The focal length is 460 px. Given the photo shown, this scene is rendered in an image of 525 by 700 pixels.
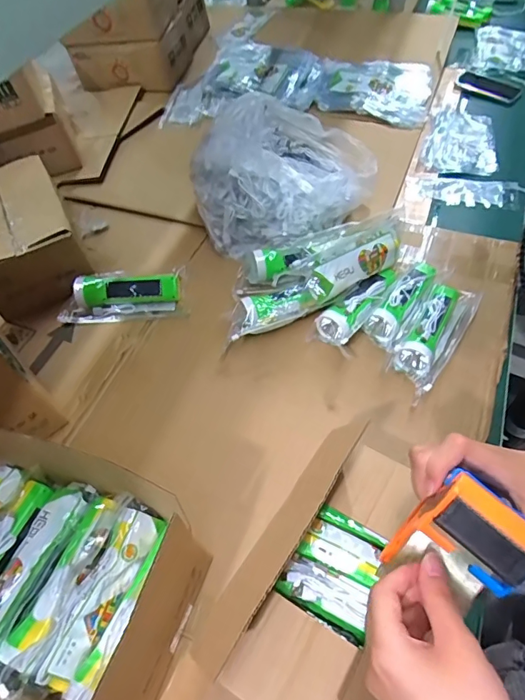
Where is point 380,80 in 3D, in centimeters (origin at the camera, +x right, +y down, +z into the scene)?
(30.8, -69.7, 123.0)

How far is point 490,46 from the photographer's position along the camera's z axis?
1446 mm

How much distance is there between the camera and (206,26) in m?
1.609

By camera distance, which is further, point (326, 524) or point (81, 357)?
point (81, 357)

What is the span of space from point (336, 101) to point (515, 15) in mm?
888

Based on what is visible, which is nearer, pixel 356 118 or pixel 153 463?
pixel 153 463

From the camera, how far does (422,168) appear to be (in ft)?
3.464

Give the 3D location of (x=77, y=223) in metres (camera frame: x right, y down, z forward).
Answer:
(-0.379, -0.257, 0.988)

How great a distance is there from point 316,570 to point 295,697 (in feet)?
0.347

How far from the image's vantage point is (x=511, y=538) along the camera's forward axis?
230mm

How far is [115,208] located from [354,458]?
0.777 metres

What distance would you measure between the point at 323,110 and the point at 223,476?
1033 millimetres

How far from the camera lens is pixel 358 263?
2.408 feet

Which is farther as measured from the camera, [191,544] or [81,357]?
[81,357]

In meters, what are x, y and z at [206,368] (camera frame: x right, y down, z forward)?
(-0.088, 0.031, 0.733)

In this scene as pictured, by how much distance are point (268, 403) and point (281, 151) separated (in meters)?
0.574

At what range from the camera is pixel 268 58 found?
1307 mm

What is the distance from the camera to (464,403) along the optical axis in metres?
0.656

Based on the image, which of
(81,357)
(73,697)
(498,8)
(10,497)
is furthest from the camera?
(498,8)

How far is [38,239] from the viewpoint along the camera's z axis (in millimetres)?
788

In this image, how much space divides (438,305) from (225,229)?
408 millimetres

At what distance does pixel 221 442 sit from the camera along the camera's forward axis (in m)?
0.662

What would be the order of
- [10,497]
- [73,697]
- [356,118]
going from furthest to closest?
[356,118]
[10,497]
[73,697]
